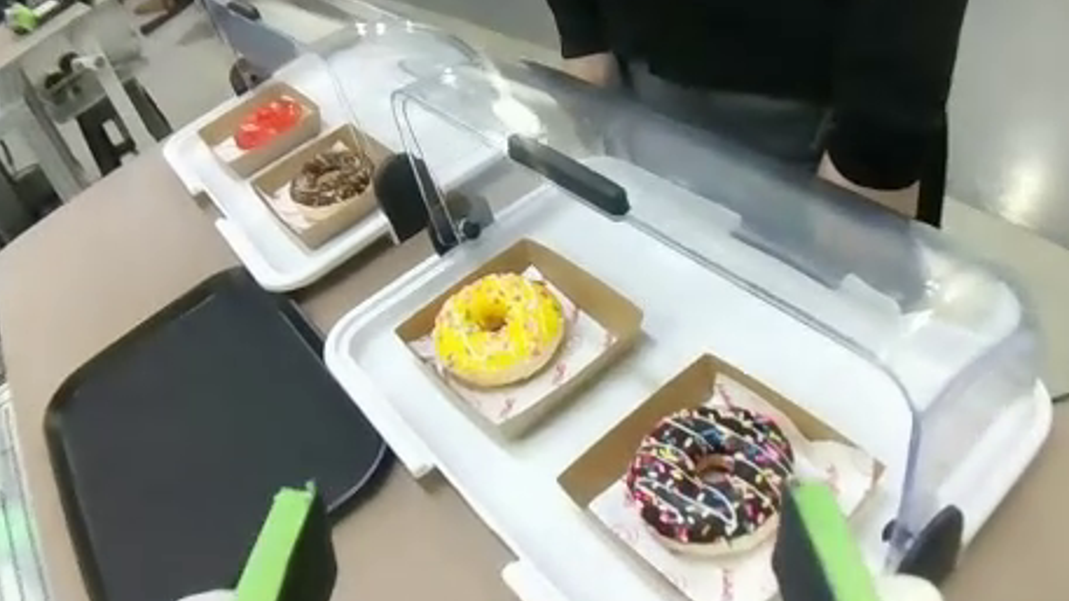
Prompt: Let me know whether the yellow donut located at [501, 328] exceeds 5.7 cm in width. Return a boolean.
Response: true

